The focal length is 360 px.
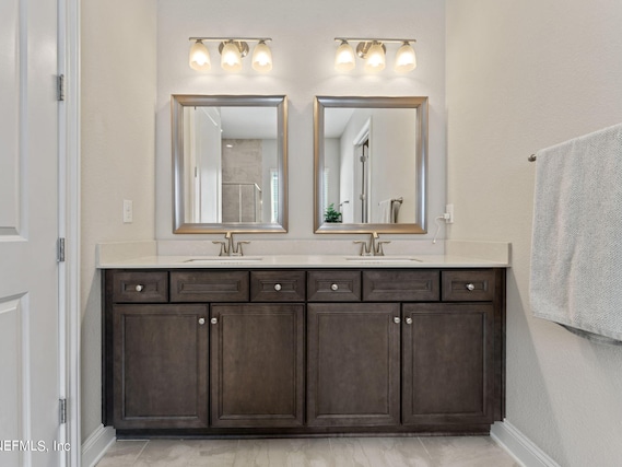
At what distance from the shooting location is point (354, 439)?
5.67 feet

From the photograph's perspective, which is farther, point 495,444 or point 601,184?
point 495,444

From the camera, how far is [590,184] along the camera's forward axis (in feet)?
3.78

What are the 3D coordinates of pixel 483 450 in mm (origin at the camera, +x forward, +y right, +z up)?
(1668, 783, -984)

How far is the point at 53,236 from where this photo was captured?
128 cm

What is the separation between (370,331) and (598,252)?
2.97 ft

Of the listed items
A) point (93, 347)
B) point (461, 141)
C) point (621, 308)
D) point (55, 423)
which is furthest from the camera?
point (461, 141)

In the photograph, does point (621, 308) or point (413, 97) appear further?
point (413, 97)

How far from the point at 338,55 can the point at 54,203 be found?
67.0 inches

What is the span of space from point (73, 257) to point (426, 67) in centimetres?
218

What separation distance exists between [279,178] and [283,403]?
4.11 ft

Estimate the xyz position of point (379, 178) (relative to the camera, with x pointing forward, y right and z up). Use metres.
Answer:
(2.24, 0.42, 0.34)

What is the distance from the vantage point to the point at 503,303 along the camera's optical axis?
67.0 inches

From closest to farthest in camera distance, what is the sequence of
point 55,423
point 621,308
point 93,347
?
point 621,308 < point 55,423 < point 93,347

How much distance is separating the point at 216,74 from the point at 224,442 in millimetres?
2022

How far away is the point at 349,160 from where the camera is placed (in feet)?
7.26

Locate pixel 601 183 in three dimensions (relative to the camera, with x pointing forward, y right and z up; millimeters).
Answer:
(1113, 871, 151)

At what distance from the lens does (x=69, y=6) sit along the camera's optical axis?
1328 millimetres

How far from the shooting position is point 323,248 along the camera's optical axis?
88.3 inches

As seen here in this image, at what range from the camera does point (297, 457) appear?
62.4 inches

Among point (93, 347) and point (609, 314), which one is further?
point (93, 347)

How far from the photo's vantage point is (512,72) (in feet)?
5.41

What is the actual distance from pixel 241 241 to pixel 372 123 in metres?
1.09
